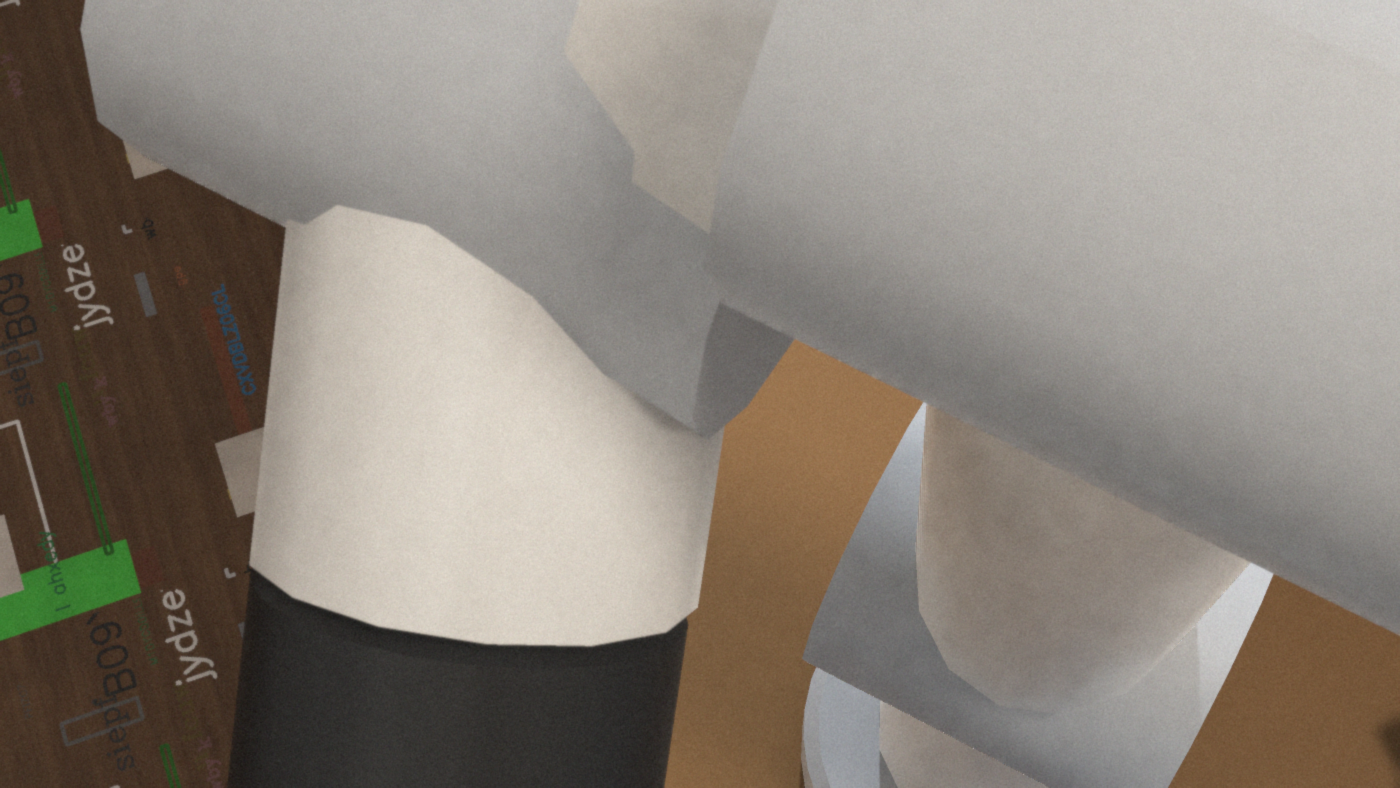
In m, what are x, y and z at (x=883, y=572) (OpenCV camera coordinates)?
(0.038, 0.037, 0.489)

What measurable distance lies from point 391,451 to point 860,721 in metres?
0.395

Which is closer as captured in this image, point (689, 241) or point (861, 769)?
point (689, 241)

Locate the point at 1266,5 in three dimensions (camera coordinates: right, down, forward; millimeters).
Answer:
(48, -33, 199)

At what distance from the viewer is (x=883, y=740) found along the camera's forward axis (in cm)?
63.1

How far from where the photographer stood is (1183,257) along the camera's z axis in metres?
0.203

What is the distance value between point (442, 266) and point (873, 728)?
0.404 meters

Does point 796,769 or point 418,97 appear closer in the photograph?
point 418,97

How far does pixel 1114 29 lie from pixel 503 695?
0.114 metres

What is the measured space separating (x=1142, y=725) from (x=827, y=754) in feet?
0.579

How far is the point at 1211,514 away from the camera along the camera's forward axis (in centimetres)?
22.1

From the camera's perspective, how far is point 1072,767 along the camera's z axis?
49.2cm

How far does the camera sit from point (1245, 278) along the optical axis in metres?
0.202

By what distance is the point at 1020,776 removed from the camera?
0.562 m

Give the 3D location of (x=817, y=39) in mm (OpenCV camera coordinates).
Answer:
(10, -31, 208)

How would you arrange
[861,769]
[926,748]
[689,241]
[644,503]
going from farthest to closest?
1. [861,769]
2. [926,748]
3. [644,503]
4. [689,241]

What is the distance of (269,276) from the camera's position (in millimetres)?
1513

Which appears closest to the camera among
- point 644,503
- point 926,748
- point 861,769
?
point 644,503

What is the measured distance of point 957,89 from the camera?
0.671 feet

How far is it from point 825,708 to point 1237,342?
45.3 centimetres

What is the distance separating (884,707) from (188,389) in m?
0.941

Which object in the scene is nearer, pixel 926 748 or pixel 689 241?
pixel 689 241

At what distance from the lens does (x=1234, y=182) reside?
0.200 meters
